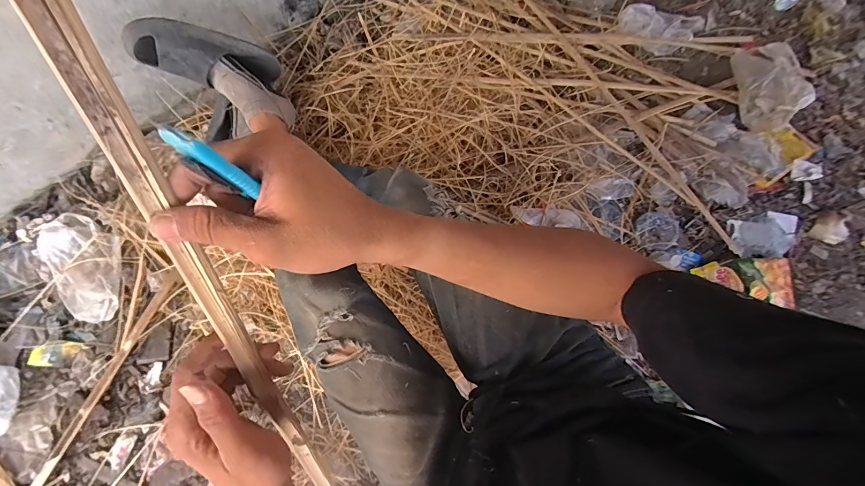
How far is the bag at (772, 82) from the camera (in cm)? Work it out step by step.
Edges: (766, 44), (782, 128)
Physical size ~ 20.2 cm
Size in pixels = sqrt((782 - 766)**2 + (128 - 44)**2) = 86 px
Focal length ~ 380 px
Distance = focal length * physical size / size in pixels = 380 * 20.2 / 86 = 89.3 cm
